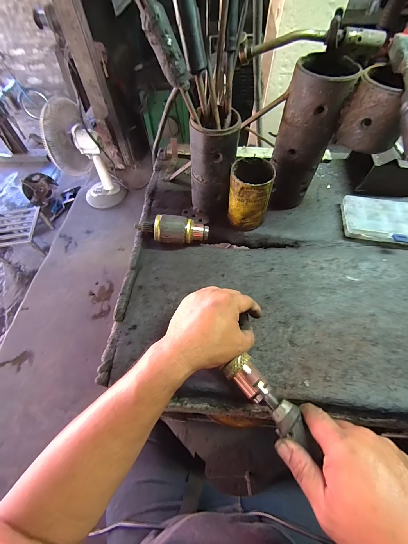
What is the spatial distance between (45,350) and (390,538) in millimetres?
1378

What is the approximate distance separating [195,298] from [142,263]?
0.167 meters

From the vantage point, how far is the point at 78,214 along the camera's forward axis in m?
1.686

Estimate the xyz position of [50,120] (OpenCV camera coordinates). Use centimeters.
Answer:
(-84.4, -83.1, 128.9)

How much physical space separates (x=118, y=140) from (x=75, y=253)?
3.113 feet

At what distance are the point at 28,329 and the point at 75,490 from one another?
1.268 meters

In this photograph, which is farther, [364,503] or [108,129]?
[108,129]

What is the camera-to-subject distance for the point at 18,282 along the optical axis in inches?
66.65

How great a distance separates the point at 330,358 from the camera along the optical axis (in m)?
0.361

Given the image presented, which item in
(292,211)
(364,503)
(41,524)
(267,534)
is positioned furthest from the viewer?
(292,211)

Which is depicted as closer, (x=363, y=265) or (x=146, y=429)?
(x=146, y=429)

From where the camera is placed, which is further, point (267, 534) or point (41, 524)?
point (267, 534)

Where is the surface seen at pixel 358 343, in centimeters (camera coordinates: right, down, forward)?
(24.7, 11.4, 37.4)

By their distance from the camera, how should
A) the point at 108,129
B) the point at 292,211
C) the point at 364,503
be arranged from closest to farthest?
the point at 364,503, the point at 292,211, the point at 108,129

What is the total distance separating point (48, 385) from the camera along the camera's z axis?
1.122 m

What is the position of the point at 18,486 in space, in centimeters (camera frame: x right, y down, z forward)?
(-19.7, 22.9, 25.0)

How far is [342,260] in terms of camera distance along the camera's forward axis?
1.445 ft

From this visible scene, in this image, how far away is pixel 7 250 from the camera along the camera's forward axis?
5.819ft

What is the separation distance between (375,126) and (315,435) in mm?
401

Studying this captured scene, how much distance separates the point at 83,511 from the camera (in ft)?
0.794

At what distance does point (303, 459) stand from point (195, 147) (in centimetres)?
43.2

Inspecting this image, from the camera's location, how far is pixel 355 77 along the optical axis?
0.316 m

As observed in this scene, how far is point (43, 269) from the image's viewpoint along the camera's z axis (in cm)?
139.9
